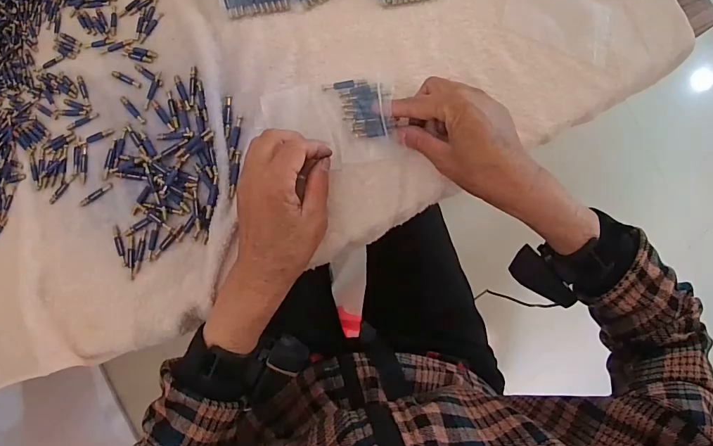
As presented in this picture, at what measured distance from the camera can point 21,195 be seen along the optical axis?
34.9 cm

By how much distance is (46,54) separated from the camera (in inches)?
14.28

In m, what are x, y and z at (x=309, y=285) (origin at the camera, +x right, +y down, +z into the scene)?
(-0.070, 0.095, 0.650)

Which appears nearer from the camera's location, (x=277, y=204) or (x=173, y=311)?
(x=277, y=204)

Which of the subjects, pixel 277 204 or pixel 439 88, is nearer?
pixel 277 204

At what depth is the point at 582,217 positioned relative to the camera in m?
0.303

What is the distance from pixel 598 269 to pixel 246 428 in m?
0.392

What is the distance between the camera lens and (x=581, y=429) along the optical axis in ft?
0.915

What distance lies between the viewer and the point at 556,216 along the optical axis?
29.9 cm

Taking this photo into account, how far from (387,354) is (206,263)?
21.4cm

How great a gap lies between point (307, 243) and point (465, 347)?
399 millimetres

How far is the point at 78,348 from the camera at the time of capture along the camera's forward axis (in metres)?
0.346

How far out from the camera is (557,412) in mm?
309

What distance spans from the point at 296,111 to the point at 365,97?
61 mm

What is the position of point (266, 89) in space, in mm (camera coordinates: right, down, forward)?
(-79, -118, 366)

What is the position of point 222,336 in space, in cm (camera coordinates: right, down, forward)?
(-10.1, 8.9, 31.6)

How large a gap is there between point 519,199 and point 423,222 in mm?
350

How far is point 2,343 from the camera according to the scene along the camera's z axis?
13.22 inches

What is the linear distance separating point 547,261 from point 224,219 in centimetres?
27.5

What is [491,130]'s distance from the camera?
302mm
